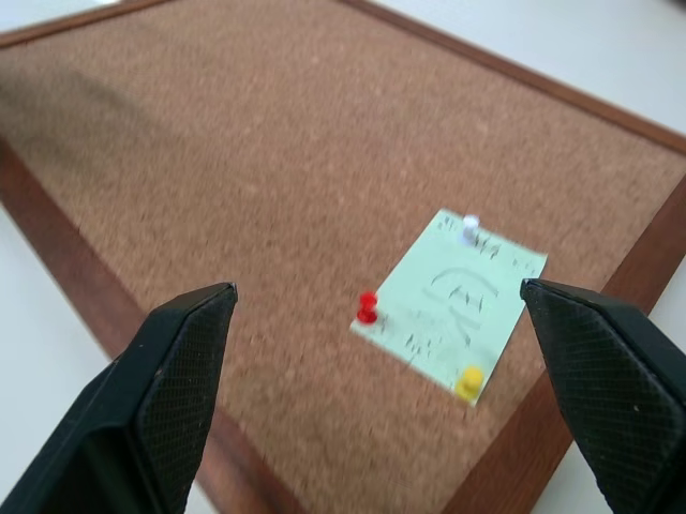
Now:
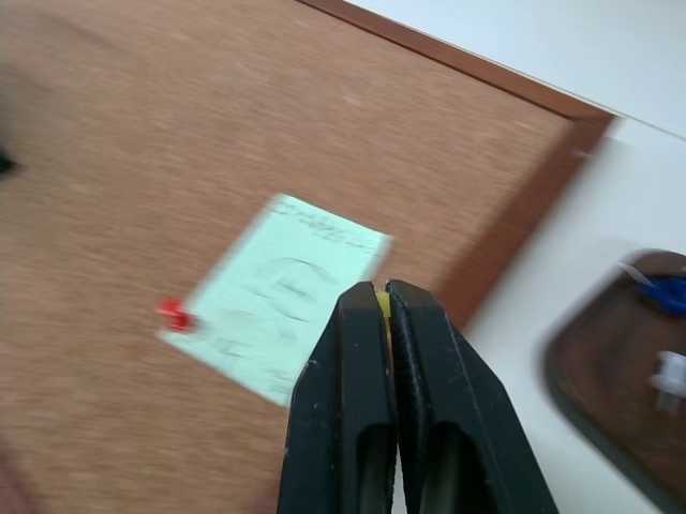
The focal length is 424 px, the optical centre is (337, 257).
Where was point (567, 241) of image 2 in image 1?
out of view
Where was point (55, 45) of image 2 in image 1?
[202, 60]
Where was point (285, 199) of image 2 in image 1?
[440, 213]
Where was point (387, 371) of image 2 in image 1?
on the gripper
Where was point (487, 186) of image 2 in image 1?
[623, 215]
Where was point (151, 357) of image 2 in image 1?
[344, 345]
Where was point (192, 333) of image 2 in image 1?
[379, 327]
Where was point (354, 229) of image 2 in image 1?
[508, 244]
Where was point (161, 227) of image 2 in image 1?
[330, 229]
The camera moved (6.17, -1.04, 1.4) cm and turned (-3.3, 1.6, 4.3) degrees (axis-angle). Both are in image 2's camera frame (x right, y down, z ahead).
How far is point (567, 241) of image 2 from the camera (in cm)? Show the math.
In image 1: out of view, so can't triangulate
Estimated depth: about 18.0 cm
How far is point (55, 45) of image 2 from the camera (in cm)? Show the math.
In image 1: (202, 60)
Lens distortion: small
Corrected for the turn = (202, 60) rotated by (3.3, -1.6, -4.3) degrees = (169, 39)
Shift in x = 169 - 55 = 114 px
Pixels from centre = 169 - 337 = -168 px
Depth = (focal length * move right - pixels from centre * move ahead) / shift = (424 * 6.17 - (-168) * 1.4) / 114 = (2616.08 - (-235.2)) / 114 = 2851.28 / 114 = 25.0 cm
